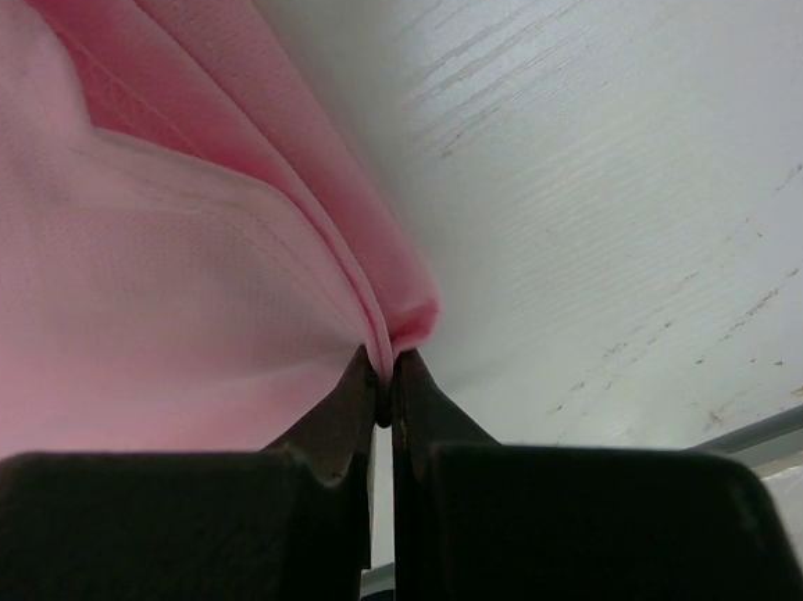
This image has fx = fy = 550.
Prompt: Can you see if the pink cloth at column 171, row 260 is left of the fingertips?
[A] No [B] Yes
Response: B

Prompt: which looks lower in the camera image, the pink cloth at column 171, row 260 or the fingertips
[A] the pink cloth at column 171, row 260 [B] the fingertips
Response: B

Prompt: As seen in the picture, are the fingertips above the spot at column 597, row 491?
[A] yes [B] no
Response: A

